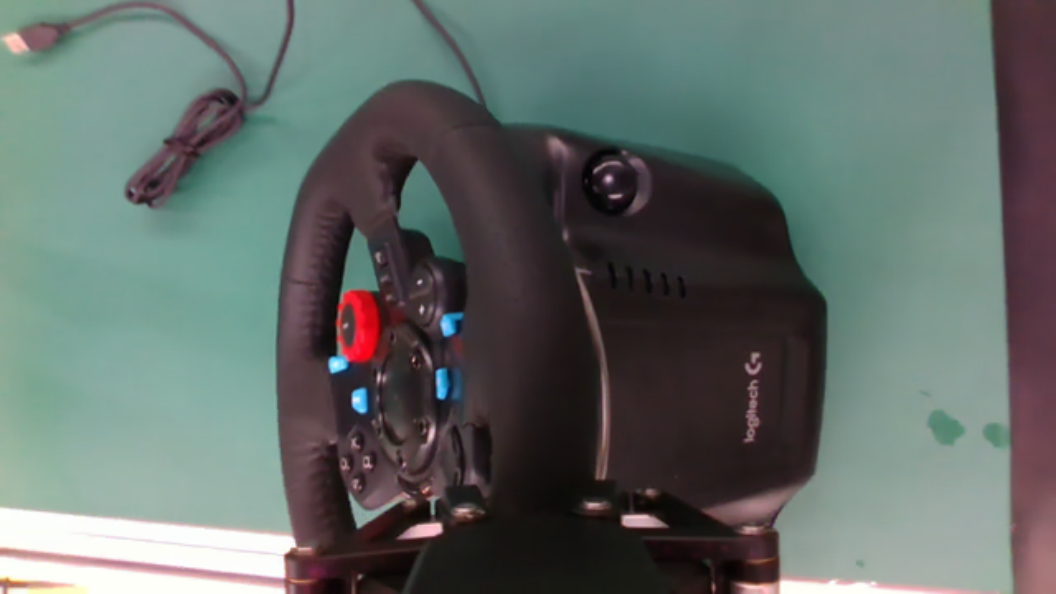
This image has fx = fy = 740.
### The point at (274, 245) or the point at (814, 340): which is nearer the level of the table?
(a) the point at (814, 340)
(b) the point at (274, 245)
(b)

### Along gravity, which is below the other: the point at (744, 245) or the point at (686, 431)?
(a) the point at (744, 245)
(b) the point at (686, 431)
(a)

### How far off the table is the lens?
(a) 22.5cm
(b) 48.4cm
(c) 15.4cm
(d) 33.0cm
(b)

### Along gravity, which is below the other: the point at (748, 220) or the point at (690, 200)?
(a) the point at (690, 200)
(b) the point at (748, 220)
(b)

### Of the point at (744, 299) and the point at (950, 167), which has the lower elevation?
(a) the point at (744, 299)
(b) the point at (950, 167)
(b)

